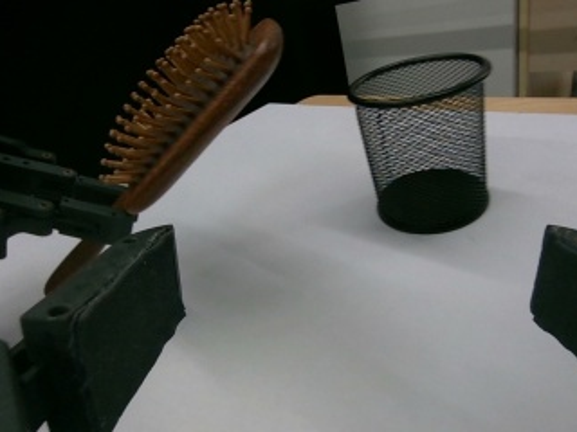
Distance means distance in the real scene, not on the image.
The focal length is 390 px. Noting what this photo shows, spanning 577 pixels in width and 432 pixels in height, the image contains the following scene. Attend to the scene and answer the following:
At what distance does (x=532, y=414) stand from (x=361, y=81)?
0.220 meters

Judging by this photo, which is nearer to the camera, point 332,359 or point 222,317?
point 332,359

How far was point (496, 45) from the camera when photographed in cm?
125.0

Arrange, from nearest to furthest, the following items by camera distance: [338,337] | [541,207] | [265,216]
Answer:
[338,337]
[541,207]
[265,216]

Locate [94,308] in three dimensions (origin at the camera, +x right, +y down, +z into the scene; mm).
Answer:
(-31, 15, 66)

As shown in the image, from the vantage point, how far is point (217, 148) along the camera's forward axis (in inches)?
21.57

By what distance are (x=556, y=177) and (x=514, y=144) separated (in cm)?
6.5

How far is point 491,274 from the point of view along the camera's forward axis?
21.9cm

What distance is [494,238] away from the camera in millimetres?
243

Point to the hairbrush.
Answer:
(195, 108)

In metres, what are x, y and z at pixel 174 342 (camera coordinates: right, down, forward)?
(-0.071, 0.079, 0.250)

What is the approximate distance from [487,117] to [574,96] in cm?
166.8

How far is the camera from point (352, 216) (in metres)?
0.311

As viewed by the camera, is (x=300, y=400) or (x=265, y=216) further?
(x=265, y=216)

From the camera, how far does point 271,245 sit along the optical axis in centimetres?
31.0

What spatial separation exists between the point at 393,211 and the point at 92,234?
0.646 ft

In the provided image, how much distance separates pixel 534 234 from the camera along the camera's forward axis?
23.5 centimetres

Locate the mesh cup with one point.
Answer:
[426, 143]

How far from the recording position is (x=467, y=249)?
24.3cm
